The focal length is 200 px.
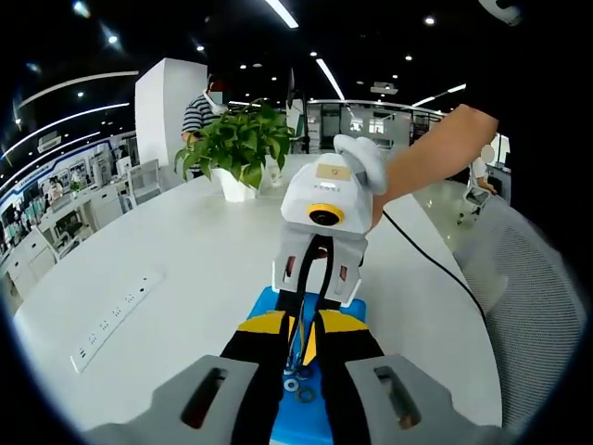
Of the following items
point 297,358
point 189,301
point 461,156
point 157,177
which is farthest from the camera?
point 157,177

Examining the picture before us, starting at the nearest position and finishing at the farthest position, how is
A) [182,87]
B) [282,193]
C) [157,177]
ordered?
[282,193] < [157,177] < [182,87]

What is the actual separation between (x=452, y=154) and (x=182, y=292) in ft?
1.52

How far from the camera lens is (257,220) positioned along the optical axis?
1.690 feet

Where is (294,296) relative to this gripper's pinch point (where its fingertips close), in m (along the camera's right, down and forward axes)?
(-0.009, 0.006, 0.050)

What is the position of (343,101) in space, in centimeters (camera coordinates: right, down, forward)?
(134.0, -375.6, 511.0)

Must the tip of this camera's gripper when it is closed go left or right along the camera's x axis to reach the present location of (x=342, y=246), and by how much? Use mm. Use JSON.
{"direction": "right", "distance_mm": 36}

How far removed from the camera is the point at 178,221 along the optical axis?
53.1 cm

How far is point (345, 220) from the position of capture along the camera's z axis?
0.14 m

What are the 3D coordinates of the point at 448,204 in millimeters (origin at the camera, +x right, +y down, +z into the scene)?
(2566, -321, 2647)

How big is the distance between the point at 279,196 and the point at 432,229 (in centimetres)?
50.1

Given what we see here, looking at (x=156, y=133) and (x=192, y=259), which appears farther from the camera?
(x=156, y=133)

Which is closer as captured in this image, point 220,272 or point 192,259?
point 220,272

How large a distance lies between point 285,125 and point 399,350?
0.65 metres

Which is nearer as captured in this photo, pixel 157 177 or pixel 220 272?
pixel 220 272

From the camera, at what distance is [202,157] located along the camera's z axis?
51.3 centimetres

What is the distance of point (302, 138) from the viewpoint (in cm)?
185.6

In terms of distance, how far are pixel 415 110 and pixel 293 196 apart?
6.52 m

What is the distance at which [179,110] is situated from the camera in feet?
7.38

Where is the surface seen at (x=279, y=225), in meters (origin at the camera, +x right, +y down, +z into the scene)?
(-0.051, 0.006, 0.481)

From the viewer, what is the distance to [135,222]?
21.41 inches

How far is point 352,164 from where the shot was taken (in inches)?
5.62

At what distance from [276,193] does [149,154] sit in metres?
3.04

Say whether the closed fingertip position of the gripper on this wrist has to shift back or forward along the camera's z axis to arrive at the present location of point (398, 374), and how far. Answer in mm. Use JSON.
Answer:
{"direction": "back", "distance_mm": 72}

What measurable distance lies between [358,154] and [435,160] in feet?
0.49

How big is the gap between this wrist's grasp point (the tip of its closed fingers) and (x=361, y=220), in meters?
0.08

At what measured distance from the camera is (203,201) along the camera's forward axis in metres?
0.68
